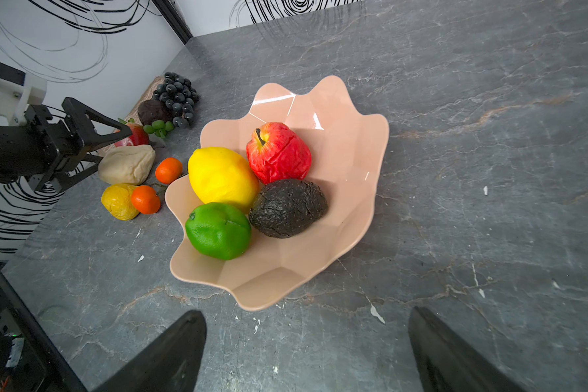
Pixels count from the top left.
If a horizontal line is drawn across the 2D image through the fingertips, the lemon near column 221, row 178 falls above it.
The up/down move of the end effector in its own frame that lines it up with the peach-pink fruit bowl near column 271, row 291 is 57 mm down.
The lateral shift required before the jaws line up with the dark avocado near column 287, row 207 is 15 mm left.
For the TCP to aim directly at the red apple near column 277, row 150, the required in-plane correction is 27 mm left and 20 mm up.
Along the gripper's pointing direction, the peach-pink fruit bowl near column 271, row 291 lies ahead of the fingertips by 63 mm.
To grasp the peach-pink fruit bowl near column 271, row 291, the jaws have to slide left.
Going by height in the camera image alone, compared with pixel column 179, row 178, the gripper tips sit lower.
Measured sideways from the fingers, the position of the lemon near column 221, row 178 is 86 mm left.
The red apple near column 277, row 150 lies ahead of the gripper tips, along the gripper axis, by 164 mm.
